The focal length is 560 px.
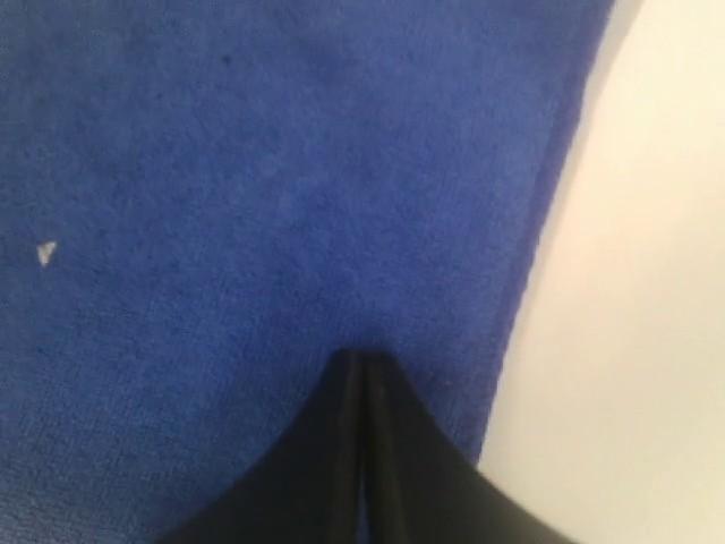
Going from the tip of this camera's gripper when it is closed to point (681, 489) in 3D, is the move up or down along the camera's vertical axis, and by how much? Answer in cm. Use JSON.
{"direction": "down", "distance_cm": 2.5}

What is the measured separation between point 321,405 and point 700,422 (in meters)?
0.098

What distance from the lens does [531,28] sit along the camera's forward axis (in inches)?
4.91

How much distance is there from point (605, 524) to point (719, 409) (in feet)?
0.126

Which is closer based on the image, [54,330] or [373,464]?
[373,464]

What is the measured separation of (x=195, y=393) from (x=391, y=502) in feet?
0.204

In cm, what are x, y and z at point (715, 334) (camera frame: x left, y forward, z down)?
(-8.5, 13.5, 2.1)

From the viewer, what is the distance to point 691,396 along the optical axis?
13.4 cm

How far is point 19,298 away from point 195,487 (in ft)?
0.175

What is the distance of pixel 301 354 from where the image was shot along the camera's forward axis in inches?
4.67

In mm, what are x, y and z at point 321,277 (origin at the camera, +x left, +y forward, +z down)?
(9, 120, 6)

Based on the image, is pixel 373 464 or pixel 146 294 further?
pixel 146 294

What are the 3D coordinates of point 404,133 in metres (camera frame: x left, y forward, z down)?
(-0.010, 0.123, -0.025)

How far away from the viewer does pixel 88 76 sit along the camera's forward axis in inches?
4.82

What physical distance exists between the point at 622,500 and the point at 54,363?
130 millimetres

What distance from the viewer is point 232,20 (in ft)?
0.406

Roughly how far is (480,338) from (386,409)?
0.038 metres

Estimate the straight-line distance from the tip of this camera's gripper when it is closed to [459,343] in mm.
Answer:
25

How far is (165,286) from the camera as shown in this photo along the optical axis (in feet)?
0.390

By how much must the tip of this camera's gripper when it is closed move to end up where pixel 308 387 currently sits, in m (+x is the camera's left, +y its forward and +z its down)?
(0.011, -0.002, -0.002)

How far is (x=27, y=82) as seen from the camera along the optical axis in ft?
0.401

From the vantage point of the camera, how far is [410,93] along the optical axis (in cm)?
12.4

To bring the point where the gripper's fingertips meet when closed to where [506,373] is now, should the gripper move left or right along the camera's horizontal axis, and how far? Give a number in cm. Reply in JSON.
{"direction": "right", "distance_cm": 3.4}

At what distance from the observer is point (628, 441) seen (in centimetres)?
13.3
